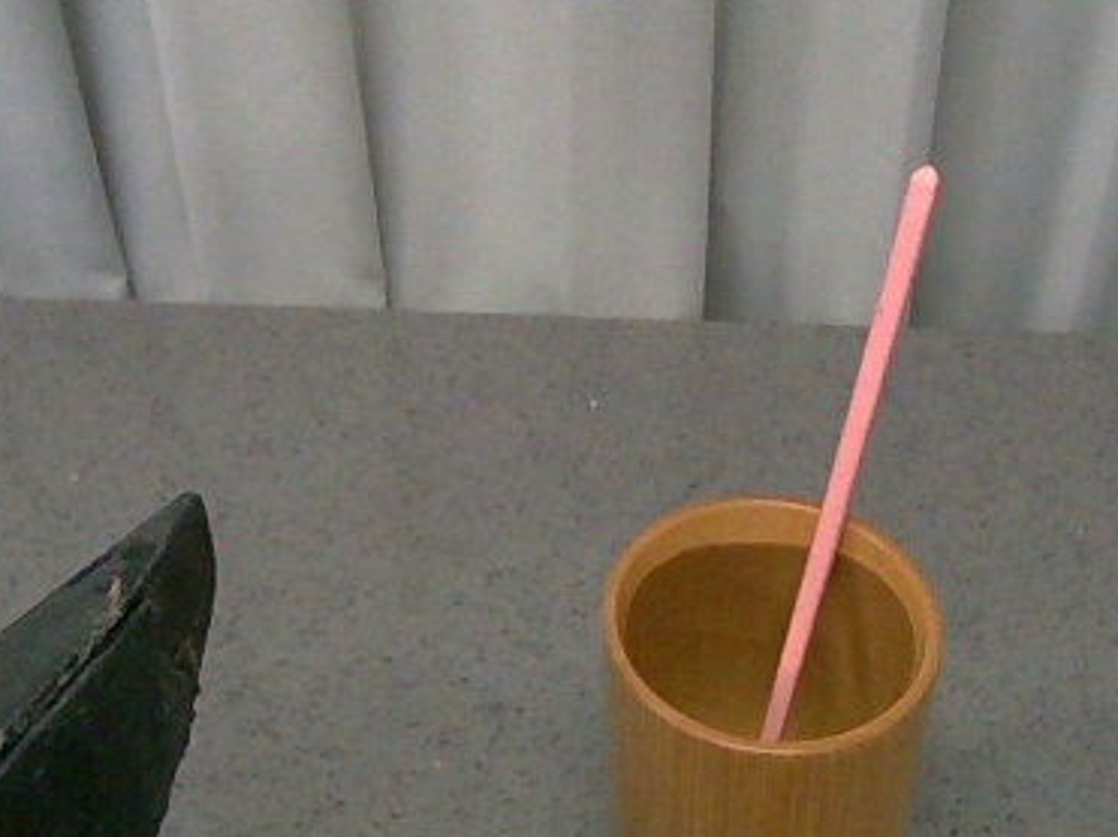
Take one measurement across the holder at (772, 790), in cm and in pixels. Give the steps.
Physical size ~ 7.3 cm
Opposite edges: (613, 733), (923, 733)
Size in the image = 923 - 613 = 310 px
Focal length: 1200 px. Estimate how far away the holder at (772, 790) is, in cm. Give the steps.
Distance from the camera = focal length * physical size / size in the image = 1200 * 7.3 / 310 = 28.3 cm
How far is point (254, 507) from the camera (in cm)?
51.2
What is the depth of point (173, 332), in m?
0.620
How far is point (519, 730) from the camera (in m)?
0.416
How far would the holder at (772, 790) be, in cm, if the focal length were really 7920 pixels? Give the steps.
Distance from the camera = focal length * physical size / size in the image = 7920 * 7.3 / 310 = 186.5 cm
